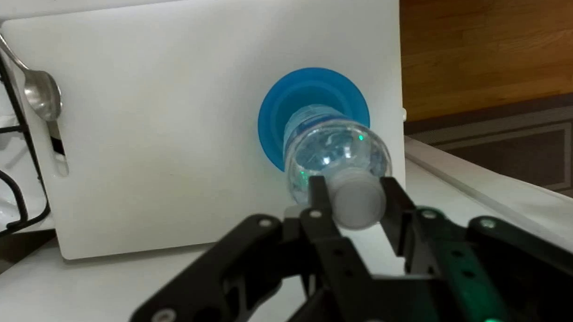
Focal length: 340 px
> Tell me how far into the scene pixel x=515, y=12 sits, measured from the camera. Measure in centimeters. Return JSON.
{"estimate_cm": 130.5}
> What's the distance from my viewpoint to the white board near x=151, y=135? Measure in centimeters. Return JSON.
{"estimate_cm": 41.5}
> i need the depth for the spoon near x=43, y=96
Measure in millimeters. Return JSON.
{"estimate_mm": 378}
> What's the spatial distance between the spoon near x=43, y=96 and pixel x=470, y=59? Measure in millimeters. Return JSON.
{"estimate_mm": 1415}
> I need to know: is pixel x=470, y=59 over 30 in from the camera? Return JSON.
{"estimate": true}
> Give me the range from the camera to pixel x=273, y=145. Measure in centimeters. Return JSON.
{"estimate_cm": 38.5}
